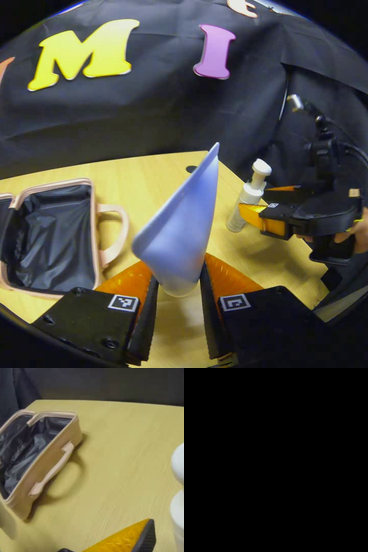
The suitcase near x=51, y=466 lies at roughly 447 mm from the camera.
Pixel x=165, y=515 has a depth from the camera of 303 mm.
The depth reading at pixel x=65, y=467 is 490 mm.
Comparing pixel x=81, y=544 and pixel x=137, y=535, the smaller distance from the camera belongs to pixel x=137, y=535.
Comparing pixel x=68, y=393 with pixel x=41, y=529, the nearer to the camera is pixel x=41, y=529.
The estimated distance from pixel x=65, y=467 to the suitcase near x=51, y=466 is 50 mm.
